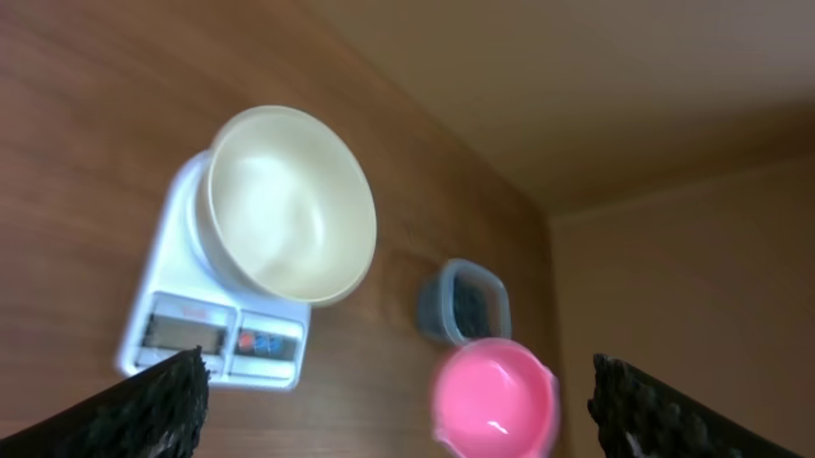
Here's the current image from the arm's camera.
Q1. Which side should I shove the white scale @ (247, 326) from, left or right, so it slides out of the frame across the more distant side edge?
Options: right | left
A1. left

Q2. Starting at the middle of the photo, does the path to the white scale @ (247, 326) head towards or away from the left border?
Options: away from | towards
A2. towards

